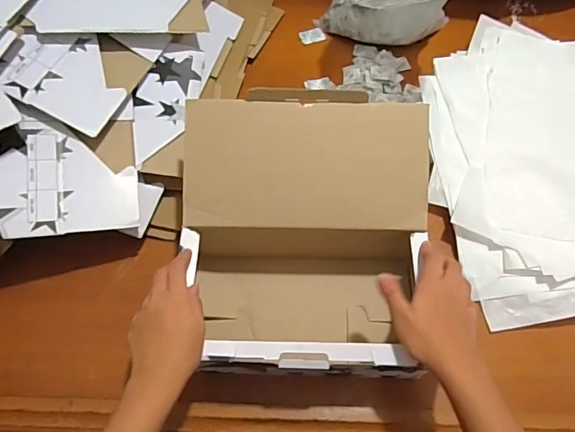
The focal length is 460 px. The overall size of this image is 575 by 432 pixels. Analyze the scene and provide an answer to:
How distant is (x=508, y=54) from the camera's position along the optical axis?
2.362 ft

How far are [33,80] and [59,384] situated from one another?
0.363 metres

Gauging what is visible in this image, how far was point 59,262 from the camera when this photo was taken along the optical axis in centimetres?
61.2

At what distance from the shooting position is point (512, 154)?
2.158 feet

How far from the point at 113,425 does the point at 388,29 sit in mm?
665

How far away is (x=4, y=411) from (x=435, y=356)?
1.613ft

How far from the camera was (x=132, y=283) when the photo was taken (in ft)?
2.007

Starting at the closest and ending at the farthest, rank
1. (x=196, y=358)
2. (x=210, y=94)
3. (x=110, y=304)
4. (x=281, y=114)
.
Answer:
(x=196, y=358) < (x=281, y=114) < (x=110, y=304) < (x=210, y=94)

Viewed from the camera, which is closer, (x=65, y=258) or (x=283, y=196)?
(x=283, y=196)

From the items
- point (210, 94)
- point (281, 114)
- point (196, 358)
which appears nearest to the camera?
point (196, 358)

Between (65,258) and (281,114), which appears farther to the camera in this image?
(65,258)

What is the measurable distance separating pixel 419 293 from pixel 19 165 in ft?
1.571

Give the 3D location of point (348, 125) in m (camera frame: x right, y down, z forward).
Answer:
(0.071, -0.105, 0.530)

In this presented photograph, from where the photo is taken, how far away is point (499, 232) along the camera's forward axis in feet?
1.946

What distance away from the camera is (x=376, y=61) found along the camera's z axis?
76.0cm

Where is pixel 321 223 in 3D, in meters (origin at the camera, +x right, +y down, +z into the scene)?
(0.041, 0.008, 0.563)

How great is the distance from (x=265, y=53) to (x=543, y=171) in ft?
1.539

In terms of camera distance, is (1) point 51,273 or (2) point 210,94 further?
(2) point 210,94

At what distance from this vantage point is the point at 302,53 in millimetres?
778

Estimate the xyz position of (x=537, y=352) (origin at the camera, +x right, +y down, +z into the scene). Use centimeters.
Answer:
(31.2, 16.9, 57.9)

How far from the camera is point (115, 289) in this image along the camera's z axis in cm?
60.5

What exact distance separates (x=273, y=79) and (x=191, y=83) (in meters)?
0.152

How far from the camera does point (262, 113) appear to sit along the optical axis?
0.527 meters
